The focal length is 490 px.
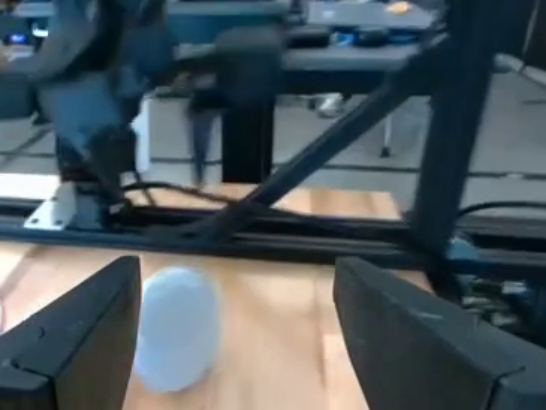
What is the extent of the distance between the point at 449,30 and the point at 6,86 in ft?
1.16

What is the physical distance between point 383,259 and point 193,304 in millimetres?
251

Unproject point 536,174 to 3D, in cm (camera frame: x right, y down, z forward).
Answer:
(142.9, -17.3, 291.9)

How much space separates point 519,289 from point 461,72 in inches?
9.75

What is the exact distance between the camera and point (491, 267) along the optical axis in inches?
21.16

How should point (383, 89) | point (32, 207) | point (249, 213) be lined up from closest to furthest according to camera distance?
1. point (383, 89)
2. point (249, 213)
3. point (32, 207)

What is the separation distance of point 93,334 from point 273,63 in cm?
24.1

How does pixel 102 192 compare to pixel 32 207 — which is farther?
pixel 32 207

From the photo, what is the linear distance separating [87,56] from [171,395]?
259mm

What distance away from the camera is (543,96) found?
4.31 meters

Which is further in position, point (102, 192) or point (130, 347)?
point (102, 192)

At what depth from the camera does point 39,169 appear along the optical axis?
2.40 m

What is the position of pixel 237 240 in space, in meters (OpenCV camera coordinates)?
(-0.043, 0.039, 0.549)

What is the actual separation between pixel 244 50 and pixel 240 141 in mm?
586

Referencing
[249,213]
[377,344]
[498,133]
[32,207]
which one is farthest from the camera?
[498,133]

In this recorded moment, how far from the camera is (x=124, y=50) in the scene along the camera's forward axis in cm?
26.4

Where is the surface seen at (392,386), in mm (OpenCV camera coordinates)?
(19, 30, 86)

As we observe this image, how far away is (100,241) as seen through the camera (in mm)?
534

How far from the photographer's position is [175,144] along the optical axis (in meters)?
2.76

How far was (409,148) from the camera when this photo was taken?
297.9 cm

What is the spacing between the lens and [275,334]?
1.449ft

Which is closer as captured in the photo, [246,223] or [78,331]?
[78,331]

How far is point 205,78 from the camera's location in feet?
0.96
